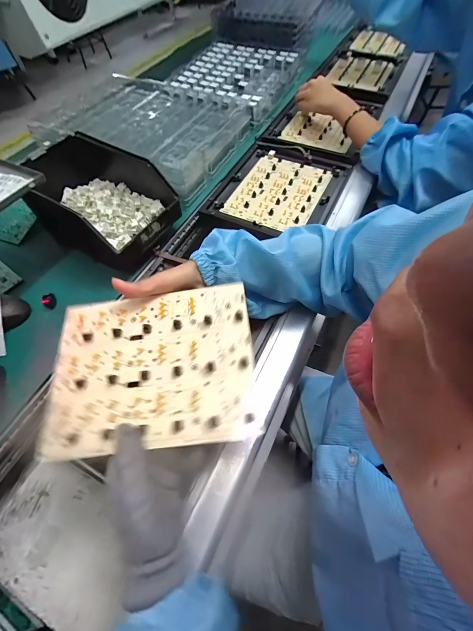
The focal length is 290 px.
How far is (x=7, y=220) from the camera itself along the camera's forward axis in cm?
56.1

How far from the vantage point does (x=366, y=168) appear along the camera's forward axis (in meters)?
0.623

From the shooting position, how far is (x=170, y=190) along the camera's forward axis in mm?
486

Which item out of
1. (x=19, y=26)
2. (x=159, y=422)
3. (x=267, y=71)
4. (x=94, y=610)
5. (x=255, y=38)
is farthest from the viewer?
(x=255, y=38)

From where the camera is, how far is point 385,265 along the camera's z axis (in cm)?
29.6

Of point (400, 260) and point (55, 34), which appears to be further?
point (55, 34)

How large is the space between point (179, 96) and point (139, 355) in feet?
2.399

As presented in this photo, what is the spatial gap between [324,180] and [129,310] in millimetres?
500

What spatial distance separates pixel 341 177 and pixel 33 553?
822mm

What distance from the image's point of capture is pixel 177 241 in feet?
1.808

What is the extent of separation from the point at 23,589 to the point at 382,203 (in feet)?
2.924

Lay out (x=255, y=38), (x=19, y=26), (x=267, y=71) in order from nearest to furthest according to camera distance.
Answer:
(x=19, y=26) < (x=267, y=71) < (x=255, y=38)

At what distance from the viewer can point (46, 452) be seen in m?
0.280

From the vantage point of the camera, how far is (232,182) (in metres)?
0.619

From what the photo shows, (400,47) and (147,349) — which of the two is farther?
(400,47)

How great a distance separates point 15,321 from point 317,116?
0.789 metres

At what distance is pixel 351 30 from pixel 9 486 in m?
1.590

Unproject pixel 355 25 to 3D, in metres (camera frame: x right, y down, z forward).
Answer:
(0.420, -1.019, 1.020)

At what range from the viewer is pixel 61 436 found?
28.4cm

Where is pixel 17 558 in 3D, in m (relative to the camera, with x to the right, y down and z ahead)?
(-0.294, 0.326, 0.389)

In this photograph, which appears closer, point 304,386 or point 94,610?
point 94,610

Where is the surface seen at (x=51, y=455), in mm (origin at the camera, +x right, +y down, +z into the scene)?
(-178, 135, 279)

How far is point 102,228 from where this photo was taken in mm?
513
